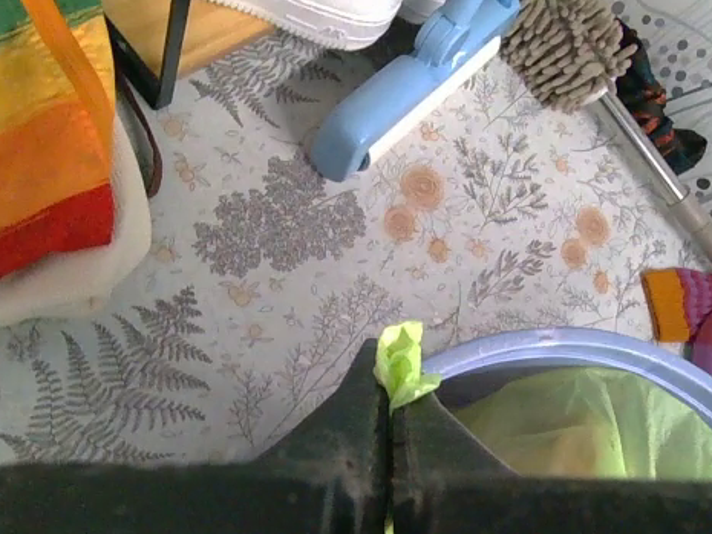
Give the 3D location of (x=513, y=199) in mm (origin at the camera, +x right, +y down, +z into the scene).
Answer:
(145, -61, 539)

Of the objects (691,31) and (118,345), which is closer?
(118,345)

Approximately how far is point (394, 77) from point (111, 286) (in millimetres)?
244

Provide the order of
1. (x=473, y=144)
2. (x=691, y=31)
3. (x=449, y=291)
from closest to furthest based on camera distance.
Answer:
(x=449, y=291), (x=473, y=144), (x=691, y=31)

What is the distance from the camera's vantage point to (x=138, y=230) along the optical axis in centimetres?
38.5

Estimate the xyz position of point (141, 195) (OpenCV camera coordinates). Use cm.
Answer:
(-13.8, -4.6, 39.6)

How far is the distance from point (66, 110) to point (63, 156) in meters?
0.031

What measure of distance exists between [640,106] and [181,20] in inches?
19.84

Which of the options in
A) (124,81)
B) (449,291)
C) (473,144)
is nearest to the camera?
(124,81)

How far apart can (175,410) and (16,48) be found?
0.790 ft

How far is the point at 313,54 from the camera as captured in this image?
0.501 m

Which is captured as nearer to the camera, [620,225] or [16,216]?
[16,216]

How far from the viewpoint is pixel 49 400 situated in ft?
1.197

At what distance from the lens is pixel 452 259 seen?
49.6 cm

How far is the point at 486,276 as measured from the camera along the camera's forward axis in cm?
50.4

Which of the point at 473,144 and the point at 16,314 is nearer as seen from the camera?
the point at 16,314

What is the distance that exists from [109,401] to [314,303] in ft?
0.496

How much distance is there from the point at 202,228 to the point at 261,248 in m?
0.043

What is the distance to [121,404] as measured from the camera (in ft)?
1.241

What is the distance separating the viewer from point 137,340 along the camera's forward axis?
392 millimetres

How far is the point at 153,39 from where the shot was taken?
16.21 inches

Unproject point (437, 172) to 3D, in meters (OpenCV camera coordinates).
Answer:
(0.071, -0.082, 0.515)

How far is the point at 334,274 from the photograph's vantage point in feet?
1.491
